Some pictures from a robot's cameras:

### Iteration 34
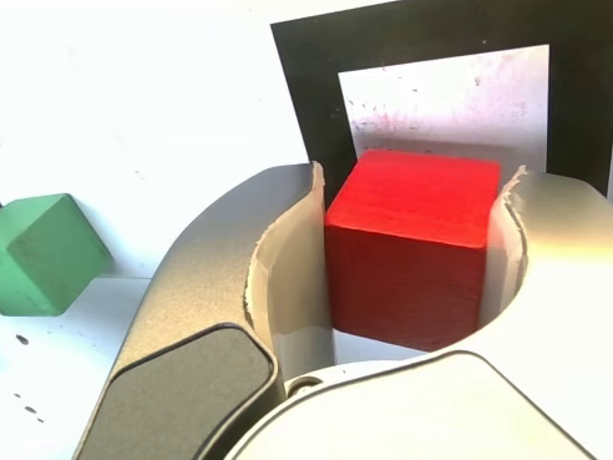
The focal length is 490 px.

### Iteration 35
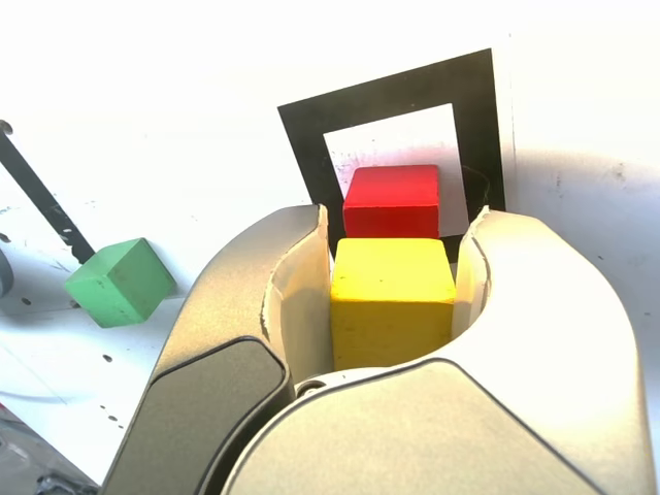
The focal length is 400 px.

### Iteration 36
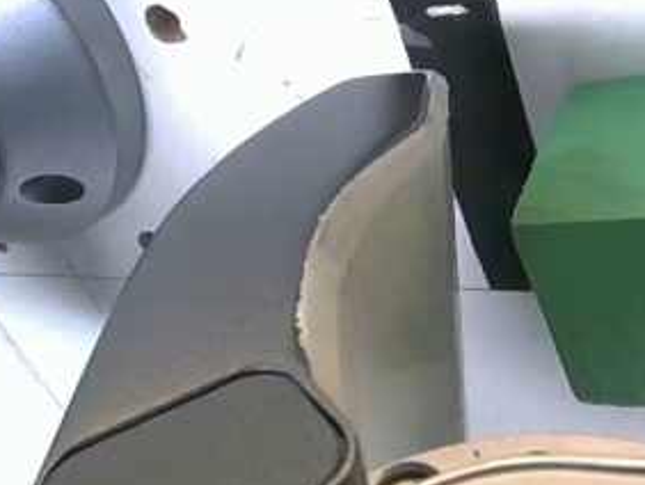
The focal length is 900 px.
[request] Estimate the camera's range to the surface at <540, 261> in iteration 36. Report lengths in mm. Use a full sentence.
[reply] The surface at <540, 261> in iteration 36 sits 135 mm from the camera.
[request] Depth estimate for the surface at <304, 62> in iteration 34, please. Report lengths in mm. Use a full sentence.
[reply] The surface at <304, 62> in iteration 34 is at a depth of 154 mm.

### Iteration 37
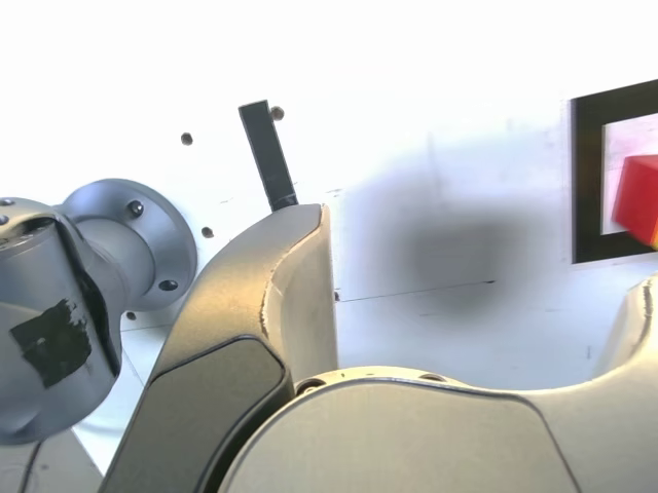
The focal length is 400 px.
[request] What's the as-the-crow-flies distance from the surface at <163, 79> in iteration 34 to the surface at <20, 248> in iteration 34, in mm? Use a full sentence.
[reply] The surface at <20, 248> in iteration 34 lies at a distance from the surface at <163, 79> in iteration 34 of about 98 mm.
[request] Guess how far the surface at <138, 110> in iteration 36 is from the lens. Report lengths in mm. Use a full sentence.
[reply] Along the camera's viewing axis, the surface at <138, 110> in iteration 36 is 206 mm out.
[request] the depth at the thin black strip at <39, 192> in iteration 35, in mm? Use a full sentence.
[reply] The scene depth at the thin black strip at <39, 192> in iteration 35 is 261 mm.
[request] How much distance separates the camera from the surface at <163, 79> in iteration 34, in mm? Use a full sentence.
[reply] The range from the camera to the surface at <163, 79> in iteration 34 is 173 mm.
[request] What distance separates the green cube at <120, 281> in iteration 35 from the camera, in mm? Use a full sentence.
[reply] The distance from the camera to the green cube at <120, 281> in iteration 35 is 243 mm.
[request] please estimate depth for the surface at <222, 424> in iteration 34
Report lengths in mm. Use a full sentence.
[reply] The depth of the surface at <222, 424> in iteration 34 is 63 mm.
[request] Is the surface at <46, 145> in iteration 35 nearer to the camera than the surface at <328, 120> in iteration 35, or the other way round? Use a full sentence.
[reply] Of the surface at <328, 120> in iteration 35 and the surface at <46, 145> in iteration 35, the shallower in depth is the surface at <328, 120> in iteration 35.
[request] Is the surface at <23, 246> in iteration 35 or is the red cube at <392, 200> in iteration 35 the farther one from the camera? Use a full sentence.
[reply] From the camera's viewpoint, the farther of the surface at <23, 246> in iteration 35 and the red cube at <392, 200> in iteration 35 is the surface at <23, 246> in iteration 35.
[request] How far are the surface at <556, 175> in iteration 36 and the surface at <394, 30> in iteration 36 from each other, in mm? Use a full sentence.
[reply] The direct distance between the surface at <556, 175> in iteration 36 and the surface at <394, 30> in iteration 36 works out to 47 mm.
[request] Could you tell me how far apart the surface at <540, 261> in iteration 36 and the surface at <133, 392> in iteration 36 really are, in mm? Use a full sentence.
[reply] A string stretched from the surface at <540, 261> in iteration 36 to the surface at <133, 392> in iteration 36 would measure 75 mm.
